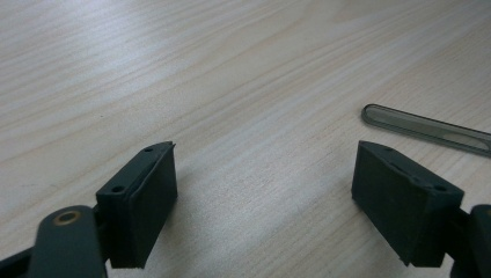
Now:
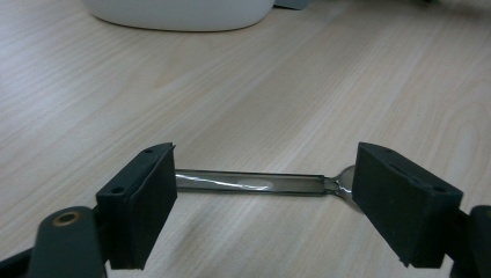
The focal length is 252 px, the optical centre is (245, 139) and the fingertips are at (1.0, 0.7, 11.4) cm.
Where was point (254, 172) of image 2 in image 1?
[464, 126]
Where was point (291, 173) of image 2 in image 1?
out of view
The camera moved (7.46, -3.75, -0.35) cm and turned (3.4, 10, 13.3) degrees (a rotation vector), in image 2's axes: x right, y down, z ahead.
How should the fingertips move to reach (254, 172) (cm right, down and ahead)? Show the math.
In image 1: (464, 126)
Lens distortion: small
With the camera's turn undone = (464, 126) rotated by (-3.4, -10, -13.3) degrees = (390, 102)
Parallax in x = 390 - 254 = 136 px
Pixels from centre = 390 - 245 = 145 px
Depth = (focal length × move right - pixels from centre × move ahead) / parallax = (252 × 7.46 - 145 × (-0.35)) / 136 = (1879.92 - (-50.75)) / 136 = 1930.67 / 136 = 14.2 cm
Right of the camera = (x - centre x) × depth / focal length = (254 - 245) × 14.2 / 252 = 0.5 cm
Down from the camera = (y - centre y) × depth / focal length = (172 - 139) × 14.2 / 252 = 1.9 cm
Offset = (right, down, depth) - fingertips = (0.5, 1.9, 14.2) - (1.0, 0.7, 11.4) = (-0.5, 1.2, 2.8) cm
Would the fingertips close on that exact spot? no
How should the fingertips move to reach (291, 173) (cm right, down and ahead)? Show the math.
In image 1: out of view, so can't triangulate
Depth by eye ≈ 13.9 cm
Right of the camera = (x - centre x) × depth / focal length = (291 - 245) × 13.9 / 252 = 2.5 cm
Down from the camera = (y - centre y) × depth / focal length = (173 - 139) × 13.9 / 252 = 1.9 cm
Offset = (right, down, depth) - fingertips = (2.5, 1.9, 13.9) - (1.0, 0.7, 11.4) = (1.5, 1.2, 2.5) cm
Would the fingertips close on that exact spot? no
